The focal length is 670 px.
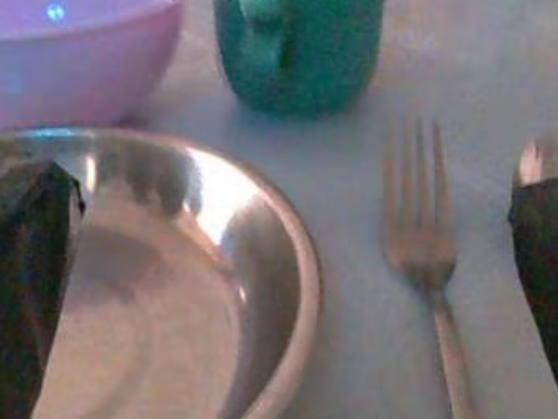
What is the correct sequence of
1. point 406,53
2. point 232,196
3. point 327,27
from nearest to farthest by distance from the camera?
point 232,196
point 327,27
point 406,53

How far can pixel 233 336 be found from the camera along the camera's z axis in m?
0.182

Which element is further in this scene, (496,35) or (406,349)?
(496,35)

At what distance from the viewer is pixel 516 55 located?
389mm

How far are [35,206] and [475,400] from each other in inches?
5.14

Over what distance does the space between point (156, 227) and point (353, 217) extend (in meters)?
0.069

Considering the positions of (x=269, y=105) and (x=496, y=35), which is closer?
(x=269, y=105)

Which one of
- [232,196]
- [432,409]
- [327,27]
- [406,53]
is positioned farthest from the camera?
[406,53]

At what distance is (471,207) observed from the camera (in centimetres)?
24.3

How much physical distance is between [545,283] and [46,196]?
0.219ft

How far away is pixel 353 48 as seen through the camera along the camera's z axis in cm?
27.9

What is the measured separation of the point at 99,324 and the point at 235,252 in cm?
4.5

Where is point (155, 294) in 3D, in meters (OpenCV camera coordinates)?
(-0.037, 0.025, 0.197)

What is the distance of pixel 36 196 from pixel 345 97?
0.231 metres

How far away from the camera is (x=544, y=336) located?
3.73 inches

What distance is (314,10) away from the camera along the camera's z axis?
0.864 ft

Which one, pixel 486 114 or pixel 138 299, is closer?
pixel 138 299

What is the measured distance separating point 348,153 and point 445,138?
46mm

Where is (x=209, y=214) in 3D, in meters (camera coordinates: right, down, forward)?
(-0.022, 0.001, 0.211)

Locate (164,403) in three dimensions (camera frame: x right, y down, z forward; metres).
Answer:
(-0.028, 0.048, 0.166)

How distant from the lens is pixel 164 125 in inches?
11.49

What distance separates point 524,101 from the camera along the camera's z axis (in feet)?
1.090

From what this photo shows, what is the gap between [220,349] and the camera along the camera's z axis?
0.587 feet
